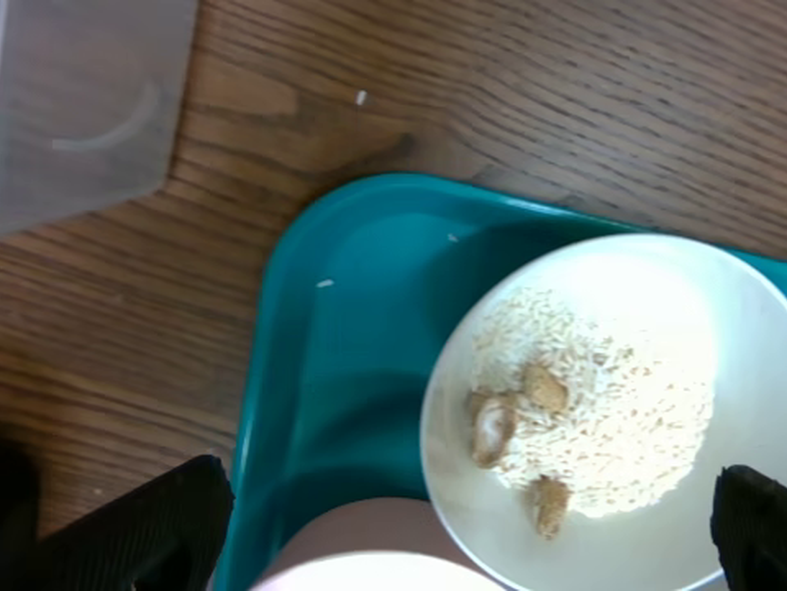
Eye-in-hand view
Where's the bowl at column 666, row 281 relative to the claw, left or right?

Right.

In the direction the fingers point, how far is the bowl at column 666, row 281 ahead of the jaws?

9.6 cm.

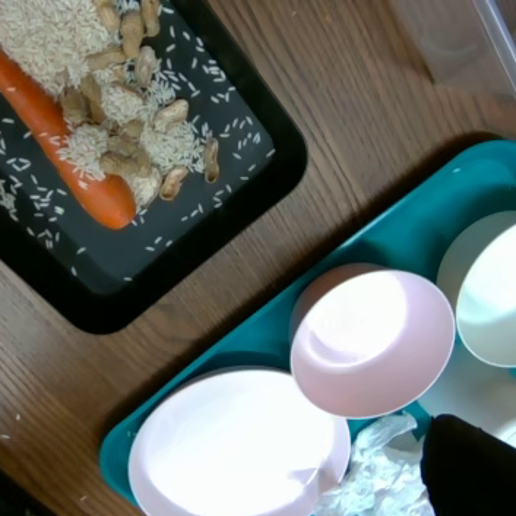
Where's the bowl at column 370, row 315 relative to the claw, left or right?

Right.

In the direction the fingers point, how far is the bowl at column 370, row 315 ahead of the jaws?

24.6 cm.

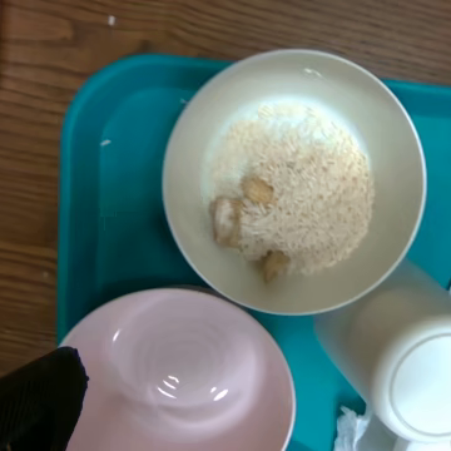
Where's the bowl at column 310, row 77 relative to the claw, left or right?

Right.

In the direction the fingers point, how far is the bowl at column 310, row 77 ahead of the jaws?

13.3 cm.

